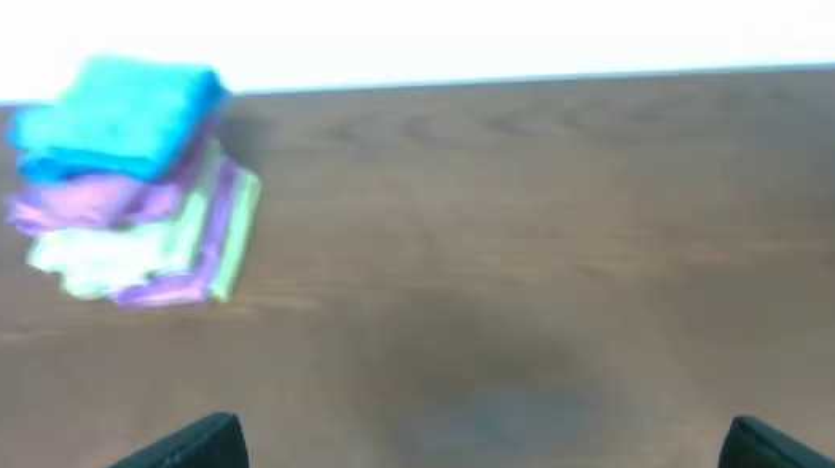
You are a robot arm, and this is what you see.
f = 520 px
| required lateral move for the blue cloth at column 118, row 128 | left |
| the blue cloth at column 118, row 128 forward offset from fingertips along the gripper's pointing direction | 33.4 cm |
